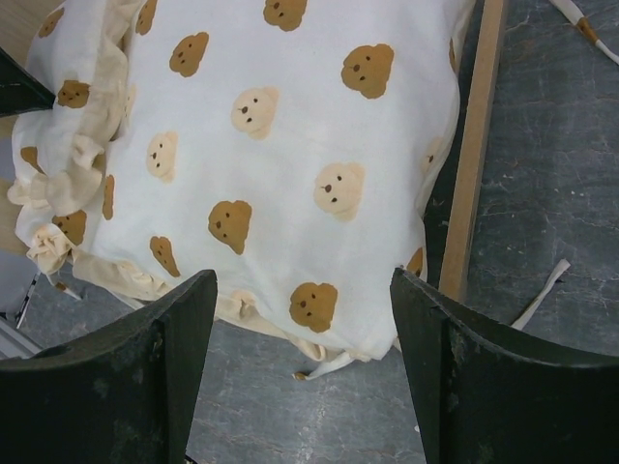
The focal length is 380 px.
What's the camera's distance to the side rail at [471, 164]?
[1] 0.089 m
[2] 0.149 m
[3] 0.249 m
[3] 0.249 m
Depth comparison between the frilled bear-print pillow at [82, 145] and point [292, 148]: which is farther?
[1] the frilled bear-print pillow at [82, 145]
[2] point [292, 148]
[1] the frilled bear-print pillow at [82, 145]
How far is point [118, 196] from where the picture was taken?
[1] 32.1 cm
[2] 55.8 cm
[1] 32.1 cm
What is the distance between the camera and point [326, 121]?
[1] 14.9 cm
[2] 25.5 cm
[2] 25.5 cm
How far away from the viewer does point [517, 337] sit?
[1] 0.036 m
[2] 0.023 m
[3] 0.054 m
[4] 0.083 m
[4] 0.083 m
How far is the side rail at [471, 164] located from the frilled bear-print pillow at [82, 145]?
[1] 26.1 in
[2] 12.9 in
[2] 12.9 in
